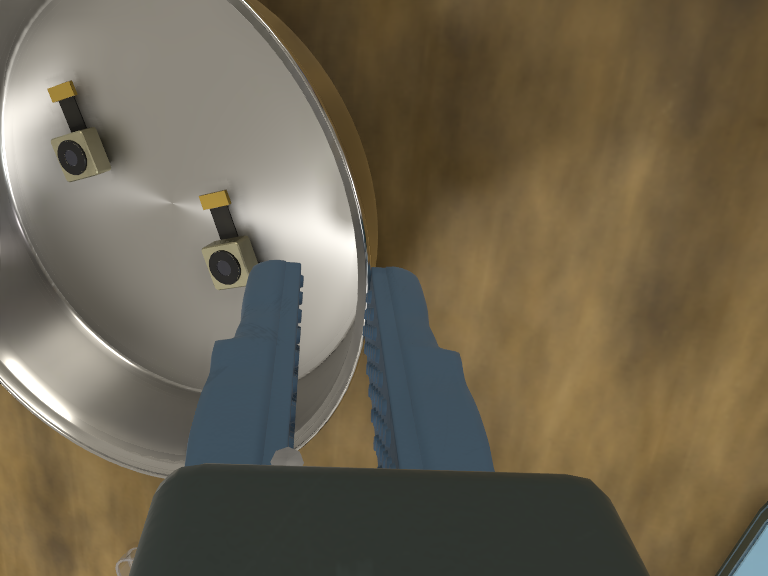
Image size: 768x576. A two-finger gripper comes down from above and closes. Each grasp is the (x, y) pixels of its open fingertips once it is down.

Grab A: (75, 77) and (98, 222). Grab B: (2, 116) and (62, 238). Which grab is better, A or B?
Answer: A

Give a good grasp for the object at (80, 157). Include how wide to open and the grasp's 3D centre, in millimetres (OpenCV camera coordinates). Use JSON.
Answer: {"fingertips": [[46, 165], [134, 139]], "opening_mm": 36, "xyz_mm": [-86, -40, 214]}

